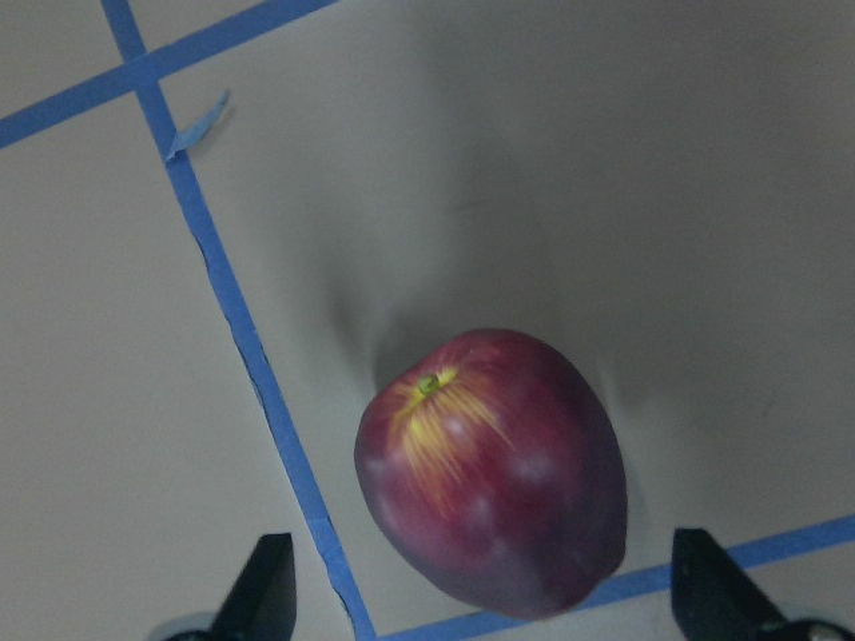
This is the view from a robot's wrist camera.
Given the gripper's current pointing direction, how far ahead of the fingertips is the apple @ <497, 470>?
0.7 centimeters
